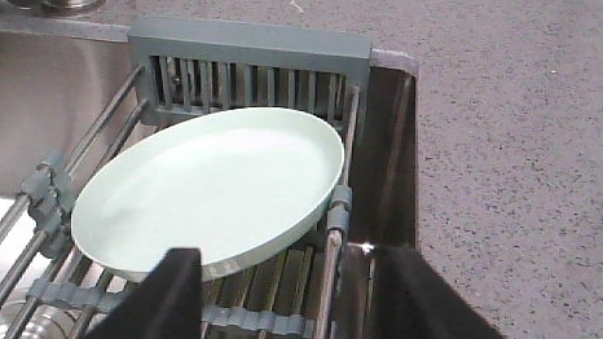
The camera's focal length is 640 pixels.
How far sideways must you move the gripper to be aligned with the plate seen at (232, 184), in centimeters? -> Left by 4.2cm.
What's the camera depth reading for the plate seen at (232, 184), in centimeters? -> 44.8cm.
